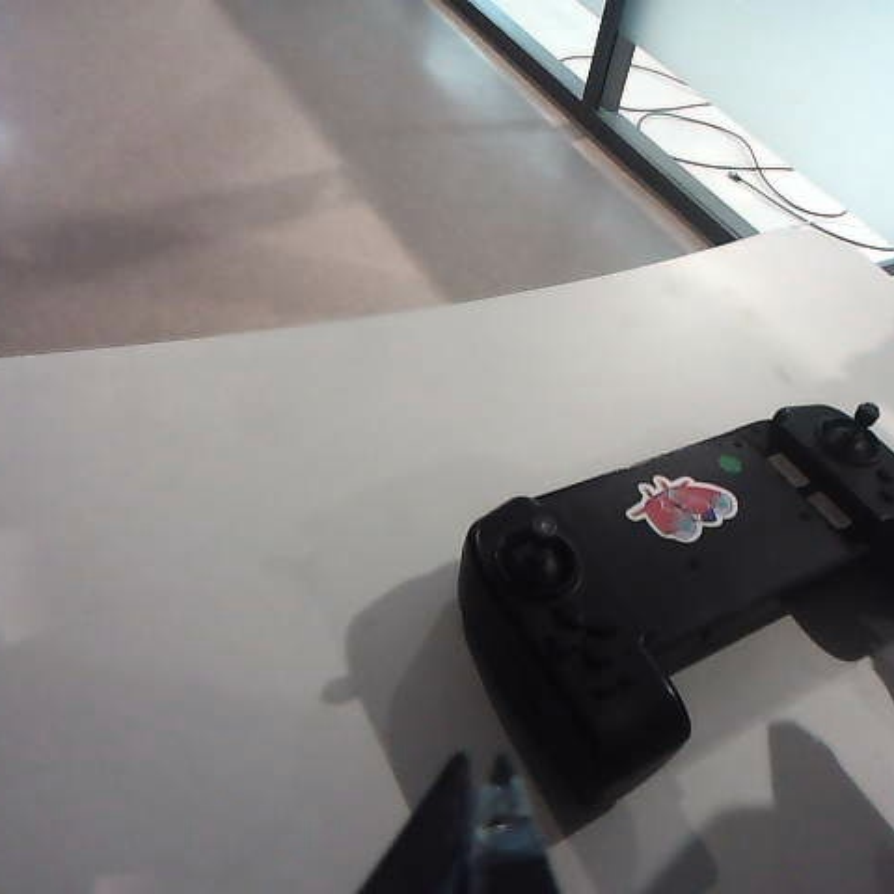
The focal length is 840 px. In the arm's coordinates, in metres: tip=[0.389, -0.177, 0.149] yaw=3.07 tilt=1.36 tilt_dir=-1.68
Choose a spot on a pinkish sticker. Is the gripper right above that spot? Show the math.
Pinkish sticker: pixel (682, 505)
Spot straight below the gripper: below the picture
Offset right in the picture: about 0.082 m
Offset up in the picture: about 0.200 m
Picture right, in the arm's axes = (cos(yaw), sin(yaw)) = (cos(3.07), sin(3.07)) = (-0.997, 0.072)
Picture up, in the arm's axes = (-sin(yaw), cos(yaw)) = (-0.072, -0.997)
Move = offset right * picture right + offset up * picture up = 0.082 * (-0.997, 0.072) + 0.200 * (-0.072, -0.997) = (-0.096, -0.193) m
Target = tip + move = (0.389, -0.177) + (-0.096, -0.193) = (0.293, -0.370) m
Length of the move = sqrt((-0.096)^2 + (-0.193)^2) = 0.216 m
Lined up (within 0.02 m)? 0.216 >= 0.02, so no
